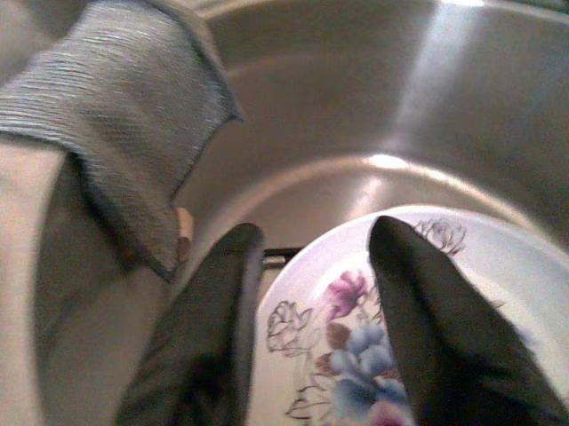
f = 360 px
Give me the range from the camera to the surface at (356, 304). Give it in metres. 0.204 m
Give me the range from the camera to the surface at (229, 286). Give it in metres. 0.068 m
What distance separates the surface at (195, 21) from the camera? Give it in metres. 0.197 m
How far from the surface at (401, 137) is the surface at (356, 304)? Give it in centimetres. 15.7 cm
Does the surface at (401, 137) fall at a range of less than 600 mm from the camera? yes
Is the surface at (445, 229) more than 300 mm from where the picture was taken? no
